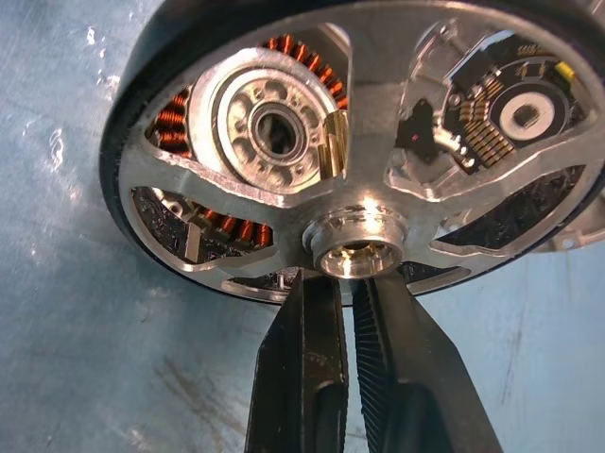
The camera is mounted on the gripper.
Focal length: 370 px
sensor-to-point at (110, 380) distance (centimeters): 12.0
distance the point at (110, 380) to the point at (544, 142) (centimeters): 13.5
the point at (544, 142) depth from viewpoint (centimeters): 6.5
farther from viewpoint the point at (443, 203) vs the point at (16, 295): point at (16, 295)
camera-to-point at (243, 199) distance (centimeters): 6.7
